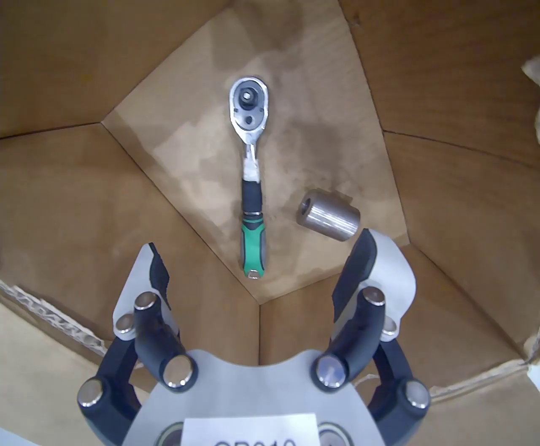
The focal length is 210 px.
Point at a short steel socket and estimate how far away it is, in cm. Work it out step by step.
Location: (328, 215)
Endpoints: (321, 233), (337, 197)
Apparent size = √((337 − 321)² + (233 − 197)²) = 39 px
Physical size ≈ 4.0 cm
Distance from the camera = focal length × physical size ÷ apparent size = 210 × 4.0 ÷ 39 = 21.5 cm
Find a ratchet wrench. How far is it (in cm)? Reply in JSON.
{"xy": [252, 186], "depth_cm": 20.4}
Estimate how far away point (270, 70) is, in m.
0.168
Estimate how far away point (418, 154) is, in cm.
15.4
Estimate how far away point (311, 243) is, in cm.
25.5
